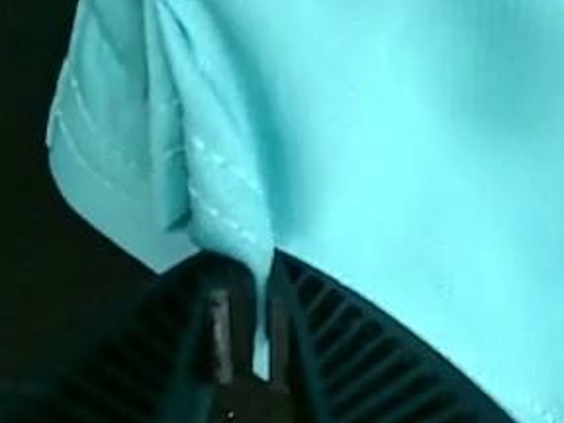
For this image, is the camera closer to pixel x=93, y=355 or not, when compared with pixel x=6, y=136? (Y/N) Y
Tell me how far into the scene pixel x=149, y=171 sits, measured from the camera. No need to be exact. about 14cm
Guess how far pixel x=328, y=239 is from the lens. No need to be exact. about 14cm
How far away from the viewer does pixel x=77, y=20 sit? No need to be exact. about 13cm
